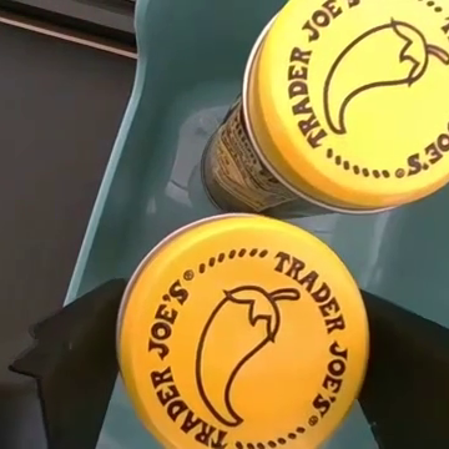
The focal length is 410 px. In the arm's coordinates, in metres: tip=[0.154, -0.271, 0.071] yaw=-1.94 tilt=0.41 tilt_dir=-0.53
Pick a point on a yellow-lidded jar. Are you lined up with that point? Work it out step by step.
Yellow-lidded jar: pixel (243, 334)
Where the gripper would land: (234, 294)
Gap right in the picture ≈ -0.006 m, after correcting for the viewing angle (in raw pixels, the point is right of the landing spot)
Gap up in the picture ≈ -0.002 m
Picture right, in the arm's axes = (cos(yaw), sin(yaw)) = (cos(-1.94), sin(-1.94)) = (-0.361, -0.933)
Picture up, in the arm's axes = (-sin(yaw), cos(yaw)) = (0.933, -0.361)
Move = gap right × picture right + gap up × picture up = -0.006 × (-0.361, -0.933) + (-0.002) × (0.933, -0.361) = (0.000, 0.006) m
New position = tip + move = (0.154, -0.271) + (0.000, 0.006) = (0.154, -0.265) m
Distance to move = √(0.000² + 0.006²) = 0.006 m
Lined up (within 0.02 m)? 0.006 < 0.02, so yes
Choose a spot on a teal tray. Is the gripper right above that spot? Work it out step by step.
Teal tray: pixel (444, 267)
Where the gripper would land: (234, 294)
Gap right in the picture ≈ 0.096 m
Gap up in the picture ≈ 0.004 m
Picture right, in the arm's axes = (cos(yaw), sin(yaw)) = (cos(-1.94), sin(-1.94)) = (-0.361, -0.933)
Picture up, in the arm's axes = (-sin(yaw), cos(yaw)) = (0.933, -0.361)
Move = gap right × picture right + gap up × picture up = 0.096 × (-0.361, -0.933) + 0.004 × (0.933, -0.361) = (-0.031, -0.091) m
New position = tip + move = (0.154, -0.271) + (-0.031, -0.091) = (0.123, -0.362) m
Distance to move = √((-0.031)² + (-0.091)²) = 0.096 m
Lined up (within 0.02 m)? 0.096 ≥ 0.02, so no
